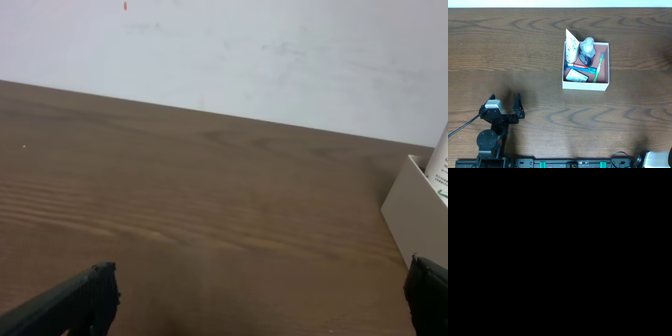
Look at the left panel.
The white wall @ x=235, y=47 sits 21 in from the camera.
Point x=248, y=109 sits 24 in from the camera.
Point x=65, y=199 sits 14 in from the camera.
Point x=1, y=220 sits 13 in from the camera.
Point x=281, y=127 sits 24 in from the camera.
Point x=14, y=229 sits 13 in from the camera.
